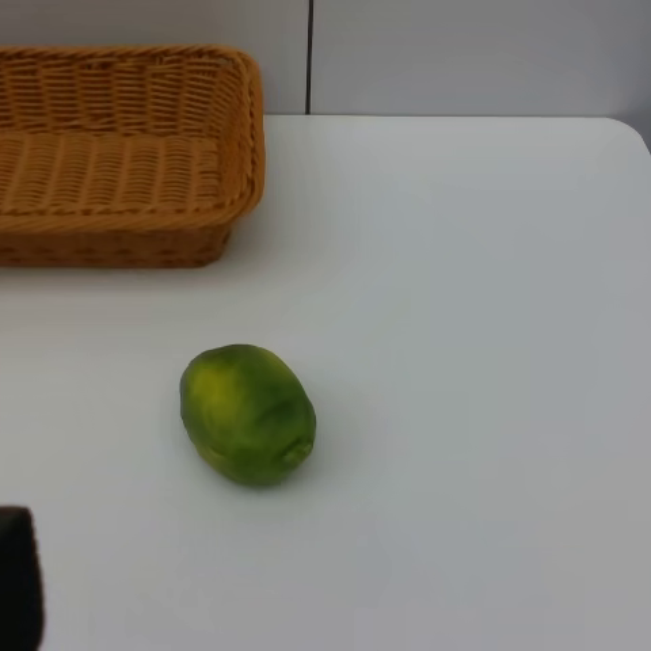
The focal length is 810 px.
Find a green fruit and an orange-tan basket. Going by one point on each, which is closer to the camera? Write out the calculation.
Green fruit: at (248, 414), depth ~ 39.2 cm
Orange-tan basket: at (53, 171), depth ~ 59.3 cm
Compare the depths: 39.2 < 59.3
Closer to the camera: green fruit
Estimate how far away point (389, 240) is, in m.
0.575
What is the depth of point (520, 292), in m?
0.541
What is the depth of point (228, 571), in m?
0.394
